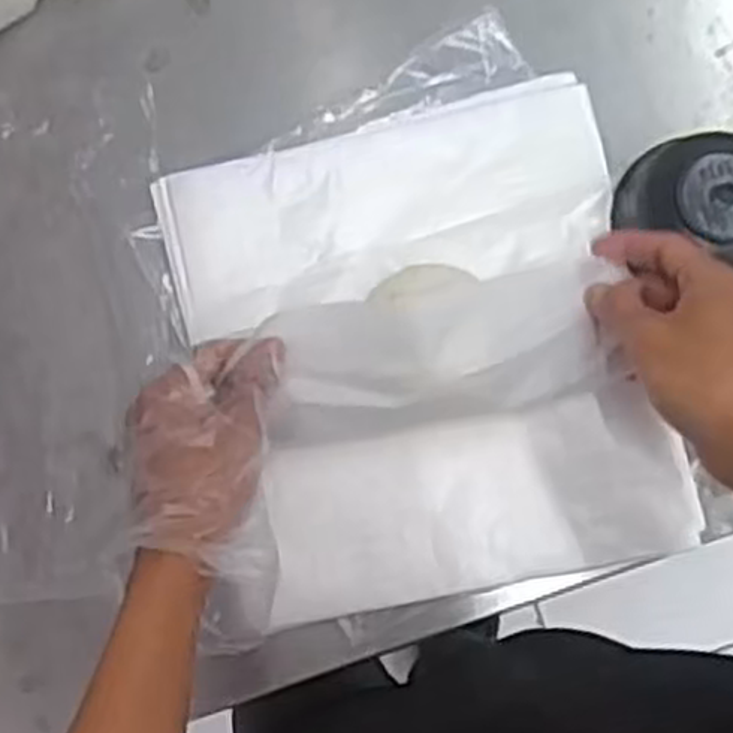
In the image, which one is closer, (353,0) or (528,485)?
(528,485)

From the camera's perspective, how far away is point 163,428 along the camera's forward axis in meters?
0.543

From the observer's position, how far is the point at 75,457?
2.082ft

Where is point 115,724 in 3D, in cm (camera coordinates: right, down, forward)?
(-10.5, 15.1, 44.8)

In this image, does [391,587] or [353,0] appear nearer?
[391,587]

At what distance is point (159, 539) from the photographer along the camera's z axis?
514mm

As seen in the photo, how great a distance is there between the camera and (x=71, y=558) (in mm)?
631

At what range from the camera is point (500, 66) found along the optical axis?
66.1 centimetres

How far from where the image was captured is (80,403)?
63.4 centimetres

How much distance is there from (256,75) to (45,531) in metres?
0.304

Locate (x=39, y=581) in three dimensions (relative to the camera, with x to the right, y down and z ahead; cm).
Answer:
(-19.3, 12.7, 63.1)

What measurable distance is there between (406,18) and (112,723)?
1.475 feet

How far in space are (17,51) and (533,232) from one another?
33.2 centimetres

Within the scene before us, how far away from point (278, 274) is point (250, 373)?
0.085 meters

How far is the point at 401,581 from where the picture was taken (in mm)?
612

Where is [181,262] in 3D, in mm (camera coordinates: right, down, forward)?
(-108, -60, 635)

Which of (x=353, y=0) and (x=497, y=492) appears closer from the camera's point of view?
(x=497, y=492)

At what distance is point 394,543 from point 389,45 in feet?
0.989

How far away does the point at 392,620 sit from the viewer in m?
0.614

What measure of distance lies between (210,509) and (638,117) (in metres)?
0.349

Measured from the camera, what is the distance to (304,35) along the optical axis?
67.8 centimetres
